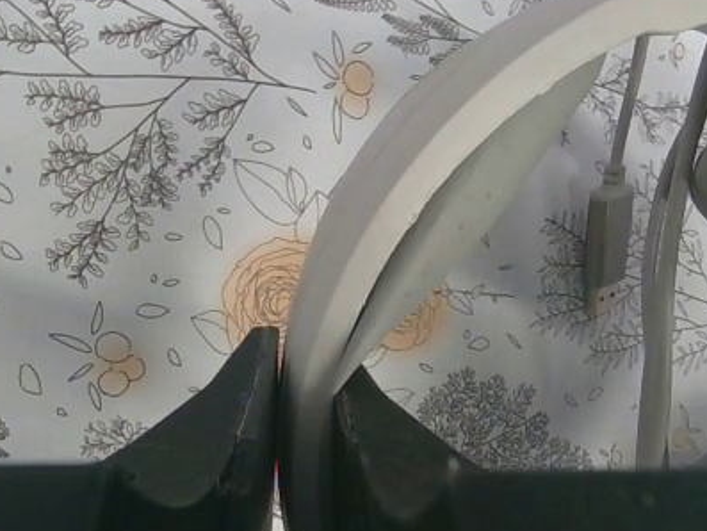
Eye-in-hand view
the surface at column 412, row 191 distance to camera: 0.109 meters
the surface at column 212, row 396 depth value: 0.103 meters
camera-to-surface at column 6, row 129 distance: 0.170 meters
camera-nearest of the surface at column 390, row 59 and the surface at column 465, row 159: the surface at column 465, row 159
